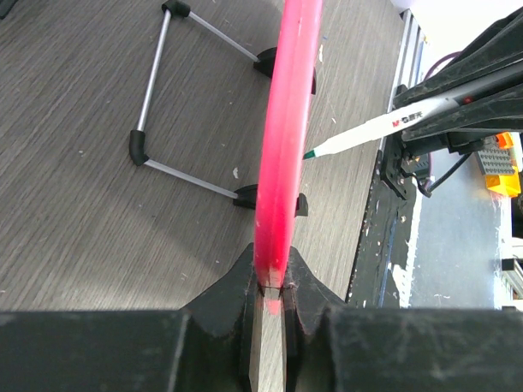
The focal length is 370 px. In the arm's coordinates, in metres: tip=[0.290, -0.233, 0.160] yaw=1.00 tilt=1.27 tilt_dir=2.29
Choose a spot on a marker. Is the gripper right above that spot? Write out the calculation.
Marker: at (411, 115)
Spot straight below the gripper: (128, 278)
Gap right in the image ≈ 0.055 m
Gap up in the image ≈ 0.066 m
Image right, in the arm's axes = (cos(yaw), sin(yaw)) = (cos(1.00), sin(1.00)) = (0.540, 0.841)
Image up, in the arm's axes = (-sin(yaw), cos(yaw)) = (-0.841, 0.540)
Move = gap right * image right + gap up * image up = 0.055 * (0.540, 0.841) + 0.066 * (-0.841, 0.540) = (-0.026, 0.082) m
Goal = tip + move = (0.290, -0.233) + (-0.026, 0.082) = (0.264, -0.151) m
Length of the move = sqrt((-0.026)^2 + 0.082^2) = 0.086 m
Lined up (within 0.02 m)? 0.086 >= 0.02, so no
